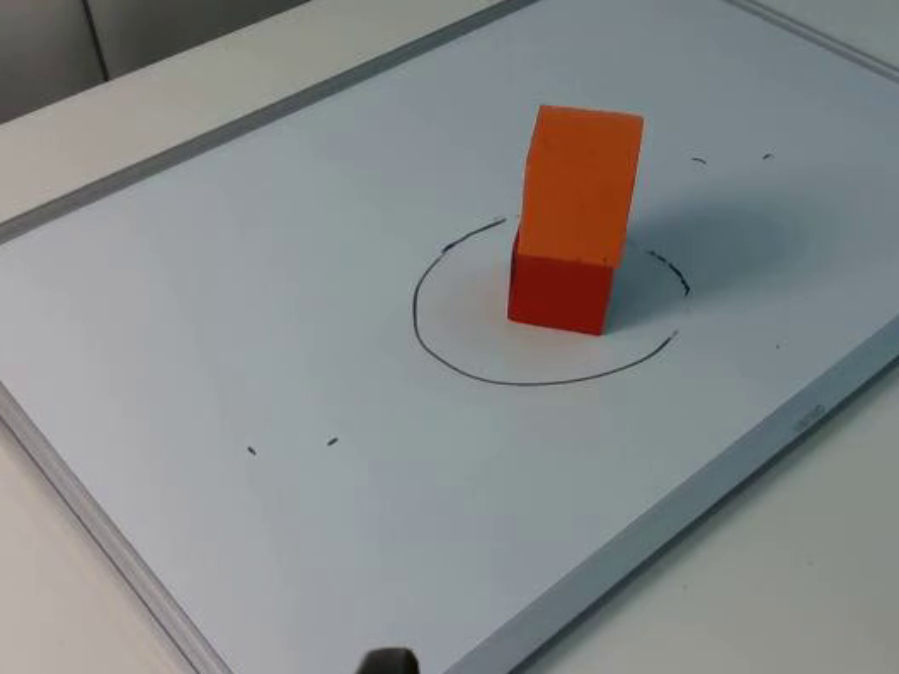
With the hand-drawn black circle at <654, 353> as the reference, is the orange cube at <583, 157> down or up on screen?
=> Up
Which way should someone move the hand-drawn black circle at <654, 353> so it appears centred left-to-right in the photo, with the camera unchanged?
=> Left
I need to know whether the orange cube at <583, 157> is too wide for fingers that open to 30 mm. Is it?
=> Yes
